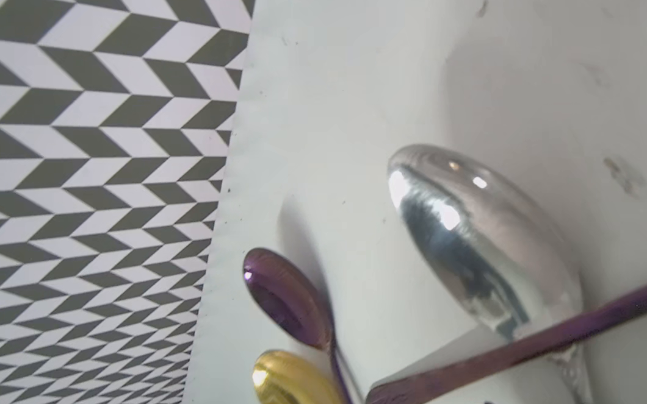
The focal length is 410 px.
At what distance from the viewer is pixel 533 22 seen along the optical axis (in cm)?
7.8

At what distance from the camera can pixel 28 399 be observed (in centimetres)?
53.2

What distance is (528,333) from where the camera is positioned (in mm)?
77

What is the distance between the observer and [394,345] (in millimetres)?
137

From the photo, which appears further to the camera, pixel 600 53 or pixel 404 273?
pixel 404 273

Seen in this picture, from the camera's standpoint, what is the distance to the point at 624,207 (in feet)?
0.207

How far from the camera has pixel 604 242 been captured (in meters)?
0.068

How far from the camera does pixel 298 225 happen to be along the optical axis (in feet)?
0.666

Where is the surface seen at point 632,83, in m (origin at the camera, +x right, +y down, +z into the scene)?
(0.054, -0.020, 0.061)

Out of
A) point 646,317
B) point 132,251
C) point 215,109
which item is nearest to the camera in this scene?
point 646,317

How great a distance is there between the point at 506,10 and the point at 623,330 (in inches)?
2.67

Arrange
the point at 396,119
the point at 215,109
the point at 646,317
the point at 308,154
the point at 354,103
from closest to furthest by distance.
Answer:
1. the point at 646,317
2. the point at 396,119
3. the point at 354,103
4. the point at 308,154
5. the point at 215,109

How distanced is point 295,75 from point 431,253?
12.8cm

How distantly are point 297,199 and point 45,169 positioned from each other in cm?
18.7

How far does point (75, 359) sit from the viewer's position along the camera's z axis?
501mm

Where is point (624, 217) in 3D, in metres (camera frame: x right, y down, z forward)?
(0.054, 0.003, 0.064)

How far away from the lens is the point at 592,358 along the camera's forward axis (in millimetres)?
73

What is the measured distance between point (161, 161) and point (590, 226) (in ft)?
0.995

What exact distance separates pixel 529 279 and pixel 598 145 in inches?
1.08

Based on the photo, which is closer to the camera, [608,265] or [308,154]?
[608,265]

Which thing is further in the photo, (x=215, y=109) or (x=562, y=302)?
(x=215, y=109)

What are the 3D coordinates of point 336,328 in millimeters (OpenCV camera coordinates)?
(7, 49, 177)

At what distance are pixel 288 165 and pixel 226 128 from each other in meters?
0.124
